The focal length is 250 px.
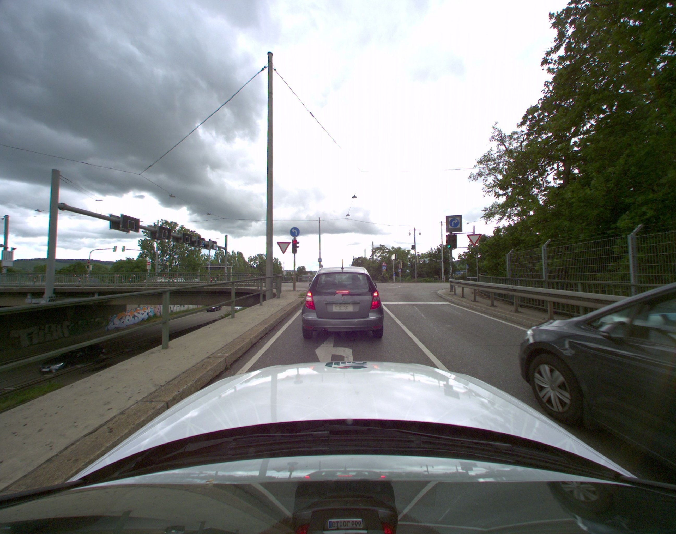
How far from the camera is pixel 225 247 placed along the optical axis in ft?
136

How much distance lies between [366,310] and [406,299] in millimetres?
7422

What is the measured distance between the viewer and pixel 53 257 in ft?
54.4

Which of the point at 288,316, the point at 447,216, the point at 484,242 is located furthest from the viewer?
the point at 484,242

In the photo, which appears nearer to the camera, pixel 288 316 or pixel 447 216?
pixel 288 316

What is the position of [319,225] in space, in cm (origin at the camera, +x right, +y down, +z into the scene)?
(-431, -735, 4685)

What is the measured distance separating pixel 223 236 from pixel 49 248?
25.1m

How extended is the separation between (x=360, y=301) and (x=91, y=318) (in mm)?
45170

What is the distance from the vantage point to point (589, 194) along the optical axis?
8.34 m

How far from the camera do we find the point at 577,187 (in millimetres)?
10050

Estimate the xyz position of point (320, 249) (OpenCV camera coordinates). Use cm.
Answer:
(-410, -288, 4661)

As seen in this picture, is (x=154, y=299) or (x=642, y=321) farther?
(x=154, y=299)

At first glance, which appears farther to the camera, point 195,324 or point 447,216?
point 195,324

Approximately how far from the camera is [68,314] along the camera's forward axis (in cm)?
3113

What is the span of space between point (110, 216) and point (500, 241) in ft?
102

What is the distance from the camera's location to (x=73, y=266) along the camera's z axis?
4811 cm

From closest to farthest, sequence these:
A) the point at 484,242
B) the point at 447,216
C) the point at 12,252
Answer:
the point at 447,216 < the point at 484,242 < the point at 12,252

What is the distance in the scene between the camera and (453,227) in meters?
15.3

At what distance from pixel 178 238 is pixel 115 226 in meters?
8.15

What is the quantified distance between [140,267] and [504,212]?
73.1 meters

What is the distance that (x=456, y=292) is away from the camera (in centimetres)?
1447

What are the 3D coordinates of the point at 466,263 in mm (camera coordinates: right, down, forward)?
(24502, -407, 50095)

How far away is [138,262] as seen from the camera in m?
60.2
